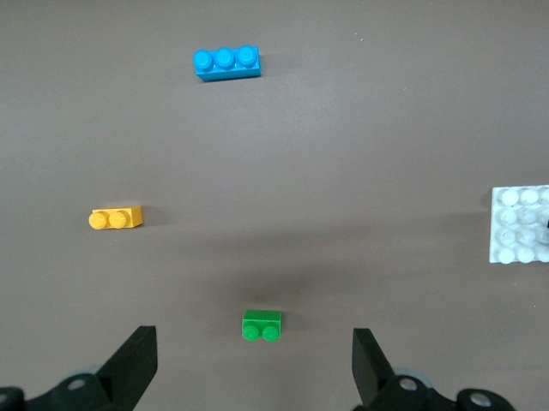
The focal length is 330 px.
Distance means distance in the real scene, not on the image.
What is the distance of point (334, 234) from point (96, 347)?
0.471 m

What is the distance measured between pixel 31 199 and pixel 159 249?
231mm

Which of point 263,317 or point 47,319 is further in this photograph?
point 47,319

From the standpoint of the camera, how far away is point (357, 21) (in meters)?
0.506

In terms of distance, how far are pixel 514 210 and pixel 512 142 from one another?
0.358 ft

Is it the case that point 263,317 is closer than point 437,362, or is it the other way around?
point 263,317

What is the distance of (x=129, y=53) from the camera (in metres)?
0.518

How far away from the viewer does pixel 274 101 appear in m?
0.526

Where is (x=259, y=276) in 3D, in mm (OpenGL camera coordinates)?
(-30, -116, -569)

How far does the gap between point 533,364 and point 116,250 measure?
0.755m

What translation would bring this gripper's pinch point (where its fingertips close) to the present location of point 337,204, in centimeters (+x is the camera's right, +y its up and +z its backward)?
(11.0, 7.1, -38.3)

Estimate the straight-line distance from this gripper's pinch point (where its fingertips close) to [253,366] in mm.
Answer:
484

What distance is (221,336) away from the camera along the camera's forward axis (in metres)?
0.587

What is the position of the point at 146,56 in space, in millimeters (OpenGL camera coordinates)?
(-206, 240, -519)

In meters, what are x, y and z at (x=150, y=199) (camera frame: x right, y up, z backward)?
(-0.211, 0.017, -0.552)

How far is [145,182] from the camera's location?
54.8cm

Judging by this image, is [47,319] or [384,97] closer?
[384,97]

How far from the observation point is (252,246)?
56.1 centimetres

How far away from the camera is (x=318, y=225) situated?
1.816ft

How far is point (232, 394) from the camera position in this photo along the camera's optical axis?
603 mm

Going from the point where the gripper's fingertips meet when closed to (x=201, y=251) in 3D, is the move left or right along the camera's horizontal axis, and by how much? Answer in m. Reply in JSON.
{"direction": "left", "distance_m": 0.119}

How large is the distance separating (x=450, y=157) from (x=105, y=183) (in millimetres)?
567

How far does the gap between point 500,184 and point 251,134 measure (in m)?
0.414

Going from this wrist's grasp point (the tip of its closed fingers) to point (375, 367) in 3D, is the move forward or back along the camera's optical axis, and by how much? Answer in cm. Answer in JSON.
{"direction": "back", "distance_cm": 5.0}

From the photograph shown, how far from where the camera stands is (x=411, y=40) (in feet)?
1.667
